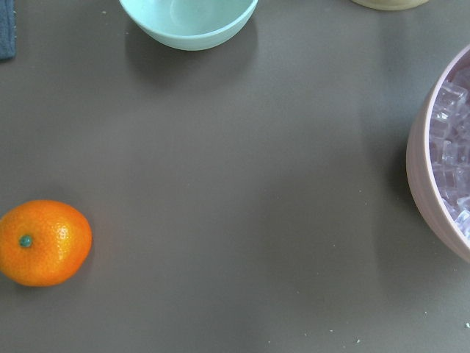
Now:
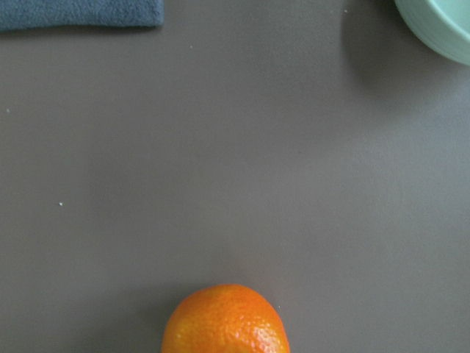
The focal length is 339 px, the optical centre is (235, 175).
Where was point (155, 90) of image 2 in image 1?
[10, 95]
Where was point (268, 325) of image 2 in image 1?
[58, 213]
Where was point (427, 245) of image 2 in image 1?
[192, 169]
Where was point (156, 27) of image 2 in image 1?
[10, 58]
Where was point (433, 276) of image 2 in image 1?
[199, 189]
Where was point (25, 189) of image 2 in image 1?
out of view
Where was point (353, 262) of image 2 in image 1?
[143, 186]
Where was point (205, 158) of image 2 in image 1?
[42, 132]
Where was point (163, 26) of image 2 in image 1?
[15, 57]
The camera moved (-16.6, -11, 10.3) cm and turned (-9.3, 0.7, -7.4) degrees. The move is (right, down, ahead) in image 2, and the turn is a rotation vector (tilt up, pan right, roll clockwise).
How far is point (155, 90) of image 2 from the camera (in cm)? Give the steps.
In image 1: (10, 95)
Lens distortion: small
Without the rotation = (10, 95) rotated by (9.3, -0.7, 7.4) degrees = (7, 2)
Disparity in x = 7 - 155 = -148 px
Pixels from centre = 7 - 235 = -228 px
Depth = (focal length * move right - pixels from centre * move ahead) / disparity = (339 * (-16.6) - (-228) * 10.3) / (-148) = (-5627.4 - (-2348.4)) / (-148) = -3279 / (-148) = 22.2 cm
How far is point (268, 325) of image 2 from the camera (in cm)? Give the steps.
In image 1: (58, 213)
Lens distortion: small
Without the rotation = (58, 213) rotated by (9.3, -0.7, 7.4) degrees = (53, 134)
Disparity in x = 53 - 268 = -215 px
Pixels from centre = 53 - 235 = -182 px
Depth = (focal length * move right - pixels from centre * move ahead) / disparity = (339 * (-16.6) - (-182) * 10.3) / (-215) = (-5627.4 - (-1874.6)) / (-215) = -3752.8 / (-215) = 17.5 cm
